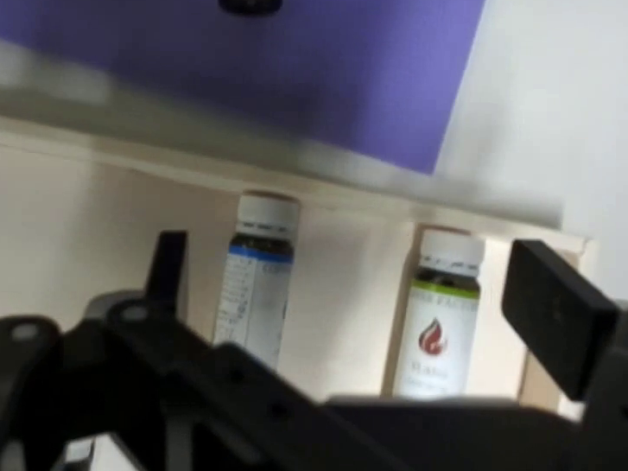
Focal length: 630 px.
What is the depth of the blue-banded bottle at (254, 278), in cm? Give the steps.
Real span ≈ 2.4 cm
Opposite edges: (222, 273), (289, 284)
Apparent span = √((289 − 222)² + (284 − 273)²) = 68 px
Distance = focal length × real span / apparent span = 630 × 2.4 / 68 = 22.2 cm
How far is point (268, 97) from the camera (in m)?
0.246
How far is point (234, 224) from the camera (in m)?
0.241
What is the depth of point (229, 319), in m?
0.221
